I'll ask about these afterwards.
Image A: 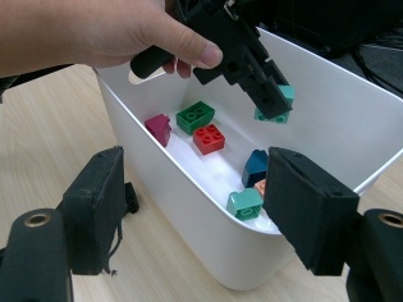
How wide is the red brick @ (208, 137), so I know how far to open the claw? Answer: 3.6 cm
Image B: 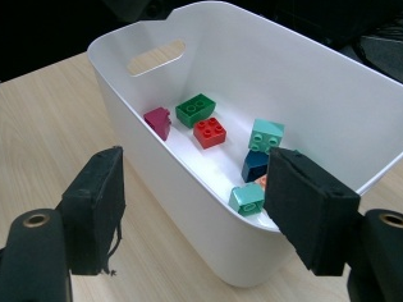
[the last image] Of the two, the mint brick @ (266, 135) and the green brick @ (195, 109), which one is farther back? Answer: the green brick
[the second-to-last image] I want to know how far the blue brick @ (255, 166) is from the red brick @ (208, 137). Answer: 7.4 cm
